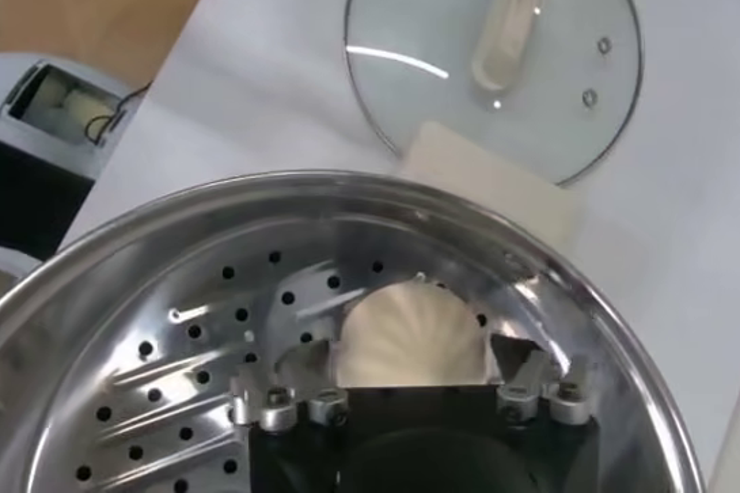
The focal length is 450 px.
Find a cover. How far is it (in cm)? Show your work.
Location: (490, 74)
Opposite edges: (356, 88), (638, 88)
Size in pixels = 638 - 356 = 282 px
True size ~ 27.5 cm
Distance from the camera = focal length * true size / size in pixels = 450 * 27.5 / 282 = 43.9 cm
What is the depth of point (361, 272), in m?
0.24
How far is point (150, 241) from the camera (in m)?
0.20
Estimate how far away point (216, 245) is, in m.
0.23
